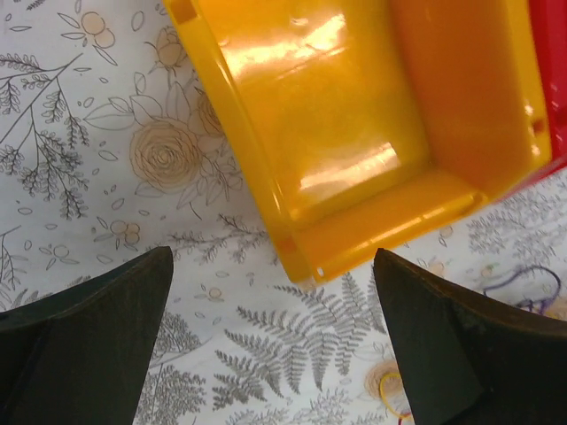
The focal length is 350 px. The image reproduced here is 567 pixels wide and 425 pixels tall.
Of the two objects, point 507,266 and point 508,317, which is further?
point 507,266

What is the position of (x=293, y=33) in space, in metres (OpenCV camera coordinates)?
(0.009, -0.097, 0.183)

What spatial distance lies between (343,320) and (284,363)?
53 mm

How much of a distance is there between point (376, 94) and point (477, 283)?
6.44 inches

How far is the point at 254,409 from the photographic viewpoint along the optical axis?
264mm

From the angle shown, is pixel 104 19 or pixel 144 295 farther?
pixel 104 19

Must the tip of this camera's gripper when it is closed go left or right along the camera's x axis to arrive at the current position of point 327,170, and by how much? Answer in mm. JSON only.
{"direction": "right", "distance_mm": 32}

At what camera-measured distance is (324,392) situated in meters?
0.269

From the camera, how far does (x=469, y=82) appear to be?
15.5cm

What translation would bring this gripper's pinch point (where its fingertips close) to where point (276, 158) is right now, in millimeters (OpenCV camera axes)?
(2, -51, 53)

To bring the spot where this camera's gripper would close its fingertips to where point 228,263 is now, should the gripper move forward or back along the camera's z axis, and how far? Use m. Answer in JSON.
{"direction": "forward", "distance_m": 0.072}

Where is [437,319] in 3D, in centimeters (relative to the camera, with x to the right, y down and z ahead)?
(4.3, 2.8, 9.3)

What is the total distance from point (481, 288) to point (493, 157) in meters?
0.139

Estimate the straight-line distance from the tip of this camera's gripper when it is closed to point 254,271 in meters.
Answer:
0.080

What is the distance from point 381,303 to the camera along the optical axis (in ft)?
0.464

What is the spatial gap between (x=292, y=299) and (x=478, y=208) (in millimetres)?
127

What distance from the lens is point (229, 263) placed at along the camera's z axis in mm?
222

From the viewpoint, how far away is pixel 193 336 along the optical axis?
0.770ft

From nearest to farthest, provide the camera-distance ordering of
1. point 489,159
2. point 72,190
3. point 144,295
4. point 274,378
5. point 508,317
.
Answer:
point 508,317, point 144,295, point 489,159, point 72,190, point 274,378

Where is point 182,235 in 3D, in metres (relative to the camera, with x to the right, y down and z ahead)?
(-0.057, 0.012, 0.211)

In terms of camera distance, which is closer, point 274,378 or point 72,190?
point 72,190

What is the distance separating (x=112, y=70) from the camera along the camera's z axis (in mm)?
177

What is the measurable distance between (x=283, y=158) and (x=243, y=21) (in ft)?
0.243

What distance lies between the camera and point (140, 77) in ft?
0.591

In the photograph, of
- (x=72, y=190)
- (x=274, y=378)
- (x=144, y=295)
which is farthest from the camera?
(x=274, y=378)

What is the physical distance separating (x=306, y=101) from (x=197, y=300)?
0.142 metres

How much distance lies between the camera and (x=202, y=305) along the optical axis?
22.8 cm
